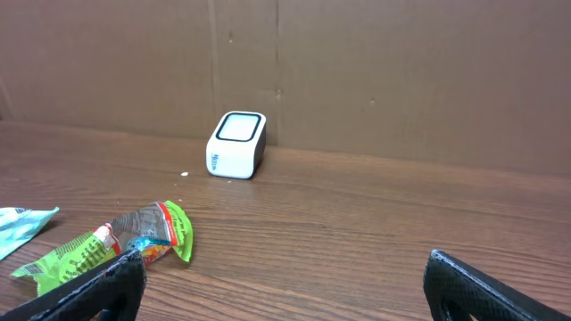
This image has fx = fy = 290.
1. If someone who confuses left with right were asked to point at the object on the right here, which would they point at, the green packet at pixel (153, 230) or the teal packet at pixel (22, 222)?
the teal packet
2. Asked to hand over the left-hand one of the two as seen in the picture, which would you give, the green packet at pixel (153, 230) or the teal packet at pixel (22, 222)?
the teal packet
